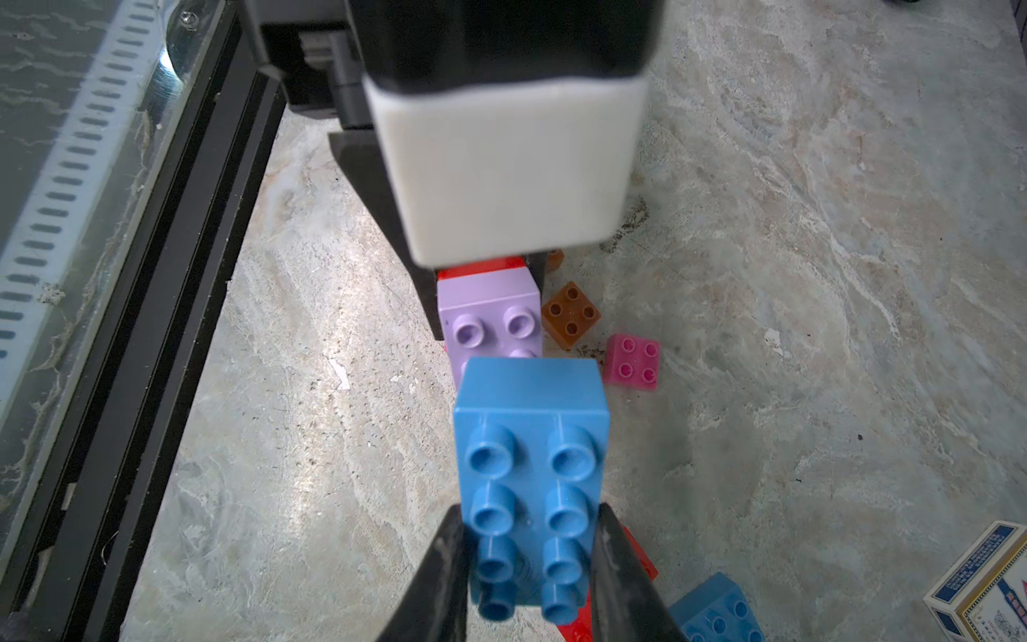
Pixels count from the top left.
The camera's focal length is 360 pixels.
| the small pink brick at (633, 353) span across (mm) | 35 |
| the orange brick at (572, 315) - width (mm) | 35 |
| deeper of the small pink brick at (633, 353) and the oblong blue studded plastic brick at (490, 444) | small pink brick |
